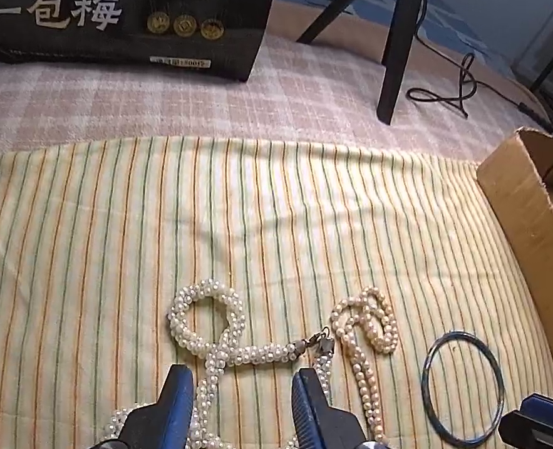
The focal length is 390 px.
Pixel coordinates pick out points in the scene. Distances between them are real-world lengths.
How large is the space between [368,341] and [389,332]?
14 millimetres

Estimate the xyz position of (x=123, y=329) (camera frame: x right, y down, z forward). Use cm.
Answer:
(-7.1, 4.7, 16.3)

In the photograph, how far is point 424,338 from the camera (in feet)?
0.68

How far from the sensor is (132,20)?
0.24 metres

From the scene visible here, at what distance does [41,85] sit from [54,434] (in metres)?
0.24

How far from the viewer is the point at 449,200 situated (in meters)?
0.28

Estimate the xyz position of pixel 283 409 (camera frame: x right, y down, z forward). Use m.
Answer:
(0.004, 0.086, 0.165)

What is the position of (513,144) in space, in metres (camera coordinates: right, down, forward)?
(0.196, -0.072, 0.273)

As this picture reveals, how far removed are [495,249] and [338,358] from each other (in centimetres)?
17.4

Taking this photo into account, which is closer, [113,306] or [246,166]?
[113,306]

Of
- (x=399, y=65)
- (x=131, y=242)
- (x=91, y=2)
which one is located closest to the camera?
(x=131, y=242)

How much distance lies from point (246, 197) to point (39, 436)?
0.551 ft

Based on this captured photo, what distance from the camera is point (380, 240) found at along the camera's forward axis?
239mm

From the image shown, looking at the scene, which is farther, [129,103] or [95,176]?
[129,103]

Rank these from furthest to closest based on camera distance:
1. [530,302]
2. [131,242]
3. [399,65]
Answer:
[399,65], [530,302], [131,242]

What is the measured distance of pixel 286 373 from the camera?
0.18 m

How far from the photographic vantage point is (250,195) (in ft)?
0.75

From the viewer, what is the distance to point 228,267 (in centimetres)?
19.7

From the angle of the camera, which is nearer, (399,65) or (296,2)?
(399,65)

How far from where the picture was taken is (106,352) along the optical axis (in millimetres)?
155

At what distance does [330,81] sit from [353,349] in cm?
24.7

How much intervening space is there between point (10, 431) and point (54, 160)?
0.504ft

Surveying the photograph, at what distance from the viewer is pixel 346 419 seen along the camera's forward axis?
3.40 inches
